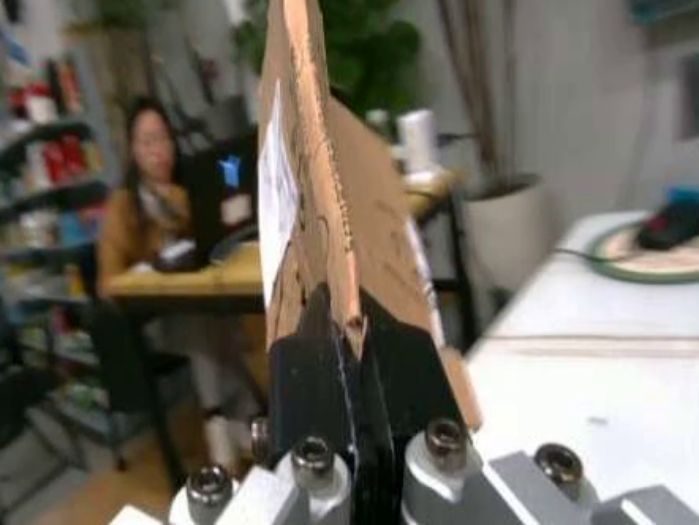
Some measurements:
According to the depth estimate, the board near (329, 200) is 0.14 m from the camera.
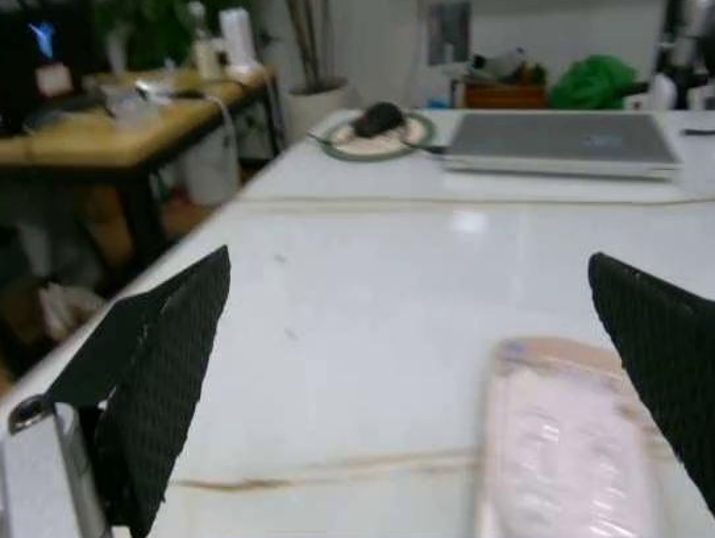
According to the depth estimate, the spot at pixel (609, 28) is 2.06 m from the camera.
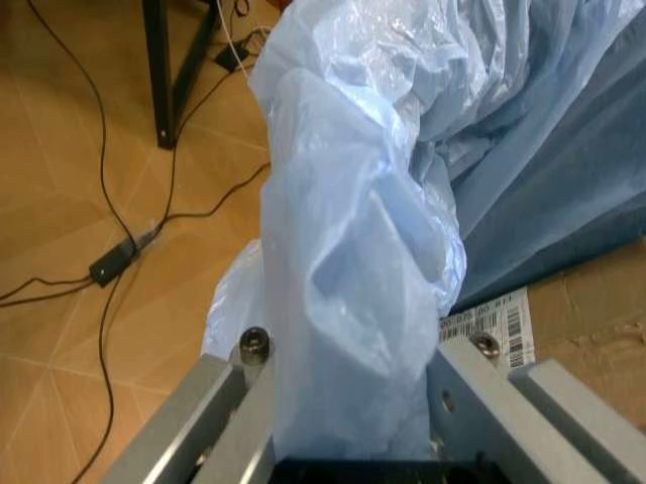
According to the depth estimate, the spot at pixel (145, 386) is 0.85 m from the camera.
